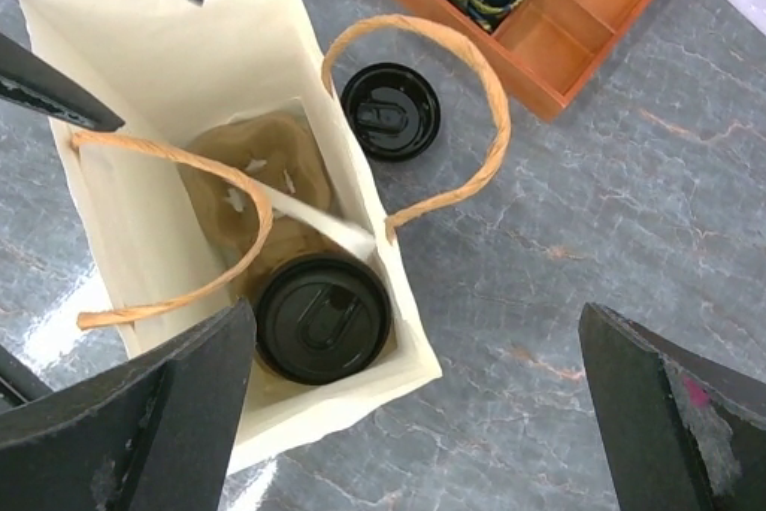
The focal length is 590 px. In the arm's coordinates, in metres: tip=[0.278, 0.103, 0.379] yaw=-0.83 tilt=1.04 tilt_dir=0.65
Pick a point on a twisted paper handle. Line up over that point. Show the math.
Twisted paper handle: pixel (445, 36)
Spot straight below the gripper: (365, 328)
Error right in the image ≈ 0.011 m
Error up in the image ≈ 0.085 m
Image right, in the arm's axes = (cos(yaw), sin(yaw)) = (cos(-0.83), sin(-0.83)) = (0.675, -0.738)
Image up, in the arm's axes = (-sin(yaw), cos(yaw)) = (0.738, 0.675)
Move = error right × image right + error up × image up = 0.011 × (0.675, -0.738) + 0.085 × (0.738, 0.675) = (0.070, 0.049) m
New position = tip + move = (0.278, 0.103) + (0.070, 0.049) = (0.348, 0.152) m
Length of the move = √(0.070² + 0.049²) = 0.085 m
Lined up already (within 0.02 m)? 0.085 ≥ 0.02, so no
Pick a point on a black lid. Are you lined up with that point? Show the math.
Black lid: pixel (391, 106)
Spot straight below the gripper: (365, 328)
Error right in the image ≈ 0.029 m
Error up in the image ≈ 0.199 m
Image right, in the arm's axes = (cos(yaw), sin(yaw)) = (cos(-0.83), sin(-0.83)) = (0.675, -0.738)
Image up, in the arm's axes = (-sin(yaw), cos(yaw)) = (0.738, 0.675)
Move = error right × image right + error up × image up = 0.029 × (0.675, -0.738) + 0.199 × (0.738, 0.675) = (0.166, 0.113) m
New position = tip + move = (0.278, 0.103) + (0.166, 0.113) = (0.444, 0.216) m
Length of the move = √(0.166² + 0.113²) = 0.201 m
Lined up (within 0.02 m)? 0.201 ≥ 0.02, so no
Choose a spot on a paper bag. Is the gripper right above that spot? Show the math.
Paper bag: pixel (182, 69)
Spot straight below the gripper: (365, 328)
Error right in the image ≈ -0.111 m
Error up in the image ≈ 0.151 m
Image right, in the arm's axes = (cos(yaw), sin(yaw)) = (cos(-0.83), sin(-0.83)) = (0.675, -0.738)
Image up, in the arm's axes = (-sin(yaw), cos(yaw)) = (0.738, 0.675)
Move = error right × image right + error up × image up = -0.111 × (0.675, -0.738) + 0.151 × (0.738, 0.675) = (0.037, 0.184) m
New position = tip + move = (0.278, 0.103) + (0.037, 0.184) = (0.315, 0.287) m
Length of the move = √(0.037² + 0.184²) = 0.188 m
Lined up (within 0.02 m)? 0.188 ≥ 0.02, so no
